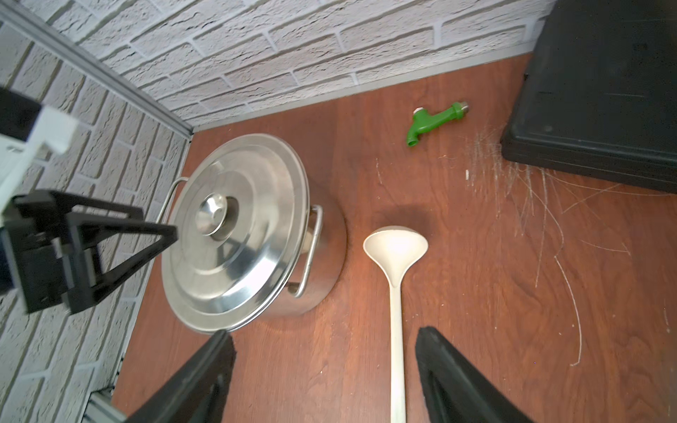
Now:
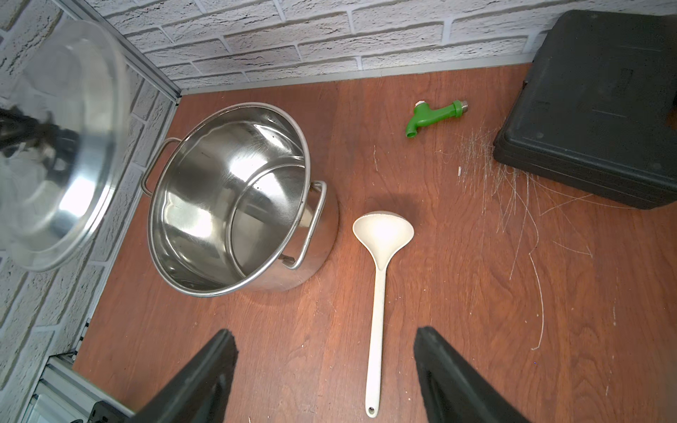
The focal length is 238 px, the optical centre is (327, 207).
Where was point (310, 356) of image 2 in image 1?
[330, 383]
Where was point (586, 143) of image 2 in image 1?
[602, 130]
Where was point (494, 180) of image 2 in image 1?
[505, 180]
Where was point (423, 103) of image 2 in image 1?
[421, 109]
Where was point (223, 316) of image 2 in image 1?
[243, 344]
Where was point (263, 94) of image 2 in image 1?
[267, 121]
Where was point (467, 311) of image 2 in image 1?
[491, 325]
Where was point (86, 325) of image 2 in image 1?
[121, 359]
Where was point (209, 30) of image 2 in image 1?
[210, 71]
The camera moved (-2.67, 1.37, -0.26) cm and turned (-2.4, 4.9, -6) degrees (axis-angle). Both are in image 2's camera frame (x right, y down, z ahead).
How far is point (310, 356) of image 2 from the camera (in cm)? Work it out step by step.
Match in image 1: (330, 383)
Lens distortion: small, but non-square pixels can throw off triangulation
Depth ≈ 38.4 cm
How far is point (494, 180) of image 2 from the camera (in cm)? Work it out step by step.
Match in image 1: (505, 180)
Lens distortion: small
Without the rotation = (505, 180) rotated by (2.4, -4.9, 6) degrees = (478, 188)
Disparity in x = 478 - 494 = -16 px
Pixels from centre = 478 - 327 = 151 px
Depth = (focal length · move right - pixels from centre · move ahead) / disparity = (238 · (-2.67) - 151 · (-0.26)) / (-16) = (-635.46 - (-39.26)) / (-16) = -596.2 / (-16) = 37.3 cm
